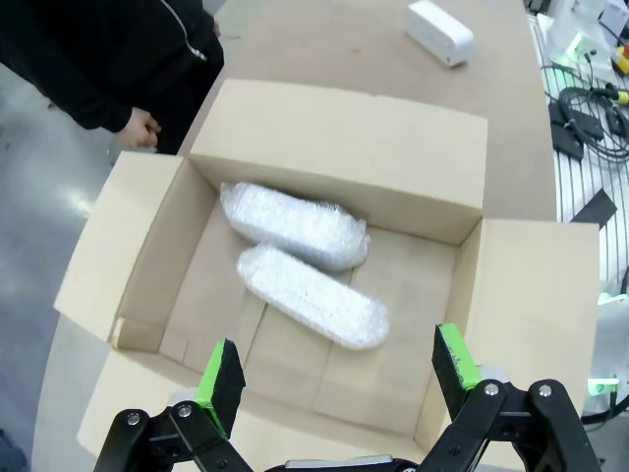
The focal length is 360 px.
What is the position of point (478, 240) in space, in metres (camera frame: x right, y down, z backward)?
(0.172, 0.000, -0.347)

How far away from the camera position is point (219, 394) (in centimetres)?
10.9

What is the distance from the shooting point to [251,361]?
0.414 metres

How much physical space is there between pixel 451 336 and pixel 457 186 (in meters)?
0.263

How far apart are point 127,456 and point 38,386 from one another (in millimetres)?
1970

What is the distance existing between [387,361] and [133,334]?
304 mm

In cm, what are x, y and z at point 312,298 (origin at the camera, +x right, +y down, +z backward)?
(-0.2, 5.8, -35.6)

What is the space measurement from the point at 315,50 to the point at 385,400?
0.580m

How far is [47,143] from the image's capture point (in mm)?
1930

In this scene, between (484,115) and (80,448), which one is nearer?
(484,115)

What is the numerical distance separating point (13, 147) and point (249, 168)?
288.5 centimetres

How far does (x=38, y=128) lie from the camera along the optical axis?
2020 mm

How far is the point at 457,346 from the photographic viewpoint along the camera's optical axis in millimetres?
116

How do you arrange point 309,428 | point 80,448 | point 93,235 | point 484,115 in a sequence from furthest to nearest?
point 80,448
point 484,115
point 93,235
point 309,428

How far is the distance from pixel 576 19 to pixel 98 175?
220.1 centimetres

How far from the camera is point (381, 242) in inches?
17.58

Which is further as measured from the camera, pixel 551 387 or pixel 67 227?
pixel 67 227

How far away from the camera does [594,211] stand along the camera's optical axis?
55.8cm

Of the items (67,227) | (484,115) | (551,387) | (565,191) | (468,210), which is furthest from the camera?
(67,227)

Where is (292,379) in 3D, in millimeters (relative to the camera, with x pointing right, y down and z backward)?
(-26, 165, -401)

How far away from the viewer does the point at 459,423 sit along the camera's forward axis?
3.05 inches

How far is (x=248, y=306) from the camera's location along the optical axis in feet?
1.438

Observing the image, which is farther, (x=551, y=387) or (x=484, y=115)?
(x=484, y=115)
